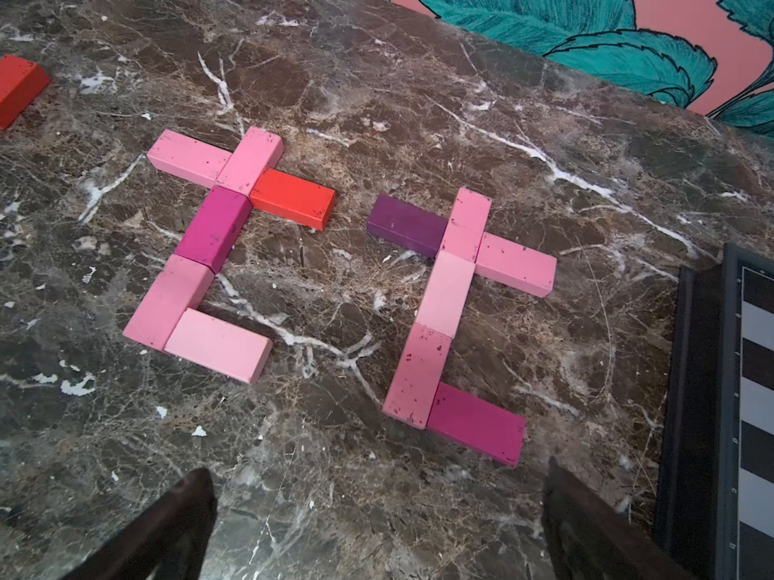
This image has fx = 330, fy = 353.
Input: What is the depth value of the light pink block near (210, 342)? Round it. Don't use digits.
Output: twenty-one centimetres
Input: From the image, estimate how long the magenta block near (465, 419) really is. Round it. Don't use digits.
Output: six centimetres
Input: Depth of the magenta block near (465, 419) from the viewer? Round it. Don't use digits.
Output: twenty-one centimetres
